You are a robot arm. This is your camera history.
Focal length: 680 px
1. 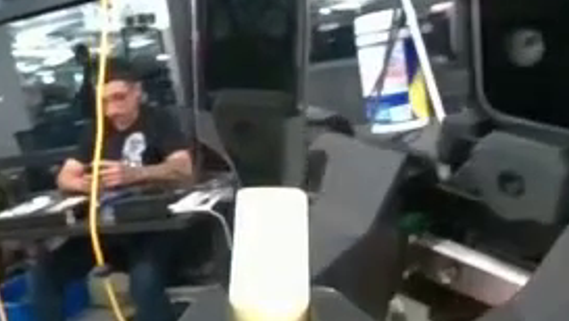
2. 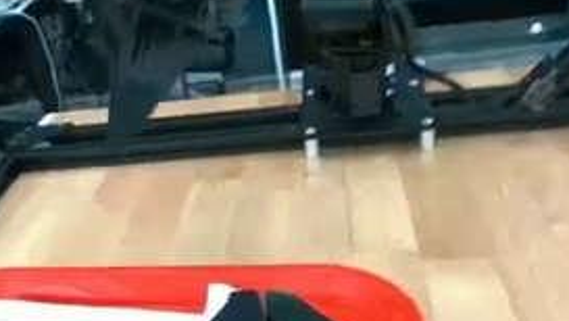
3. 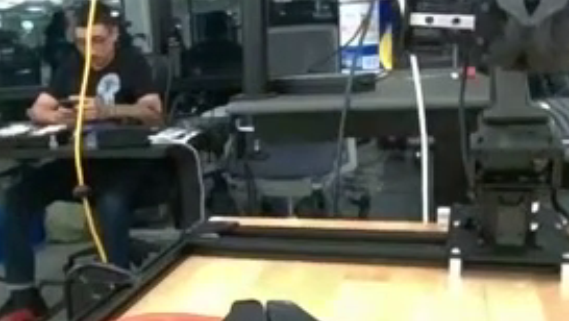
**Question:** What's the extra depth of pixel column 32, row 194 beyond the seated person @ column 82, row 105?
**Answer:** 47 centimetres.

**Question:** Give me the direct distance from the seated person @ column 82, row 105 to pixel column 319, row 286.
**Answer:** 154 centimetres.

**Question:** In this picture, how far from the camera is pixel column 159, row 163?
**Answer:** 230 centimetres.

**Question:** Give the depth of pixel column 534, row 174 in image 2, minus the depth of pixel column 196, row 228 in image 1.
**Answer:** -139 centimetres.

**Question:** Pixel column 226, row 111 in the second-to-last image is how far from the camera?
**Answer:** 72 centimetres.

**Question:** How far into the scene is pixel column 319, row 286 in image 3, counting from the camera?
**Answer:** 69 centimetres.

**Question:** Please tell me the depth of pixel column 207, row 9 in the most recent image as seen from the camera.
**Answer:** 358 centimetres.

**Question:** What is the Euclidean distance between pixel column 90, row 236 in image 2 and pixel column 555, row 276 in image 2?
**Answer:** 35 centimetres.

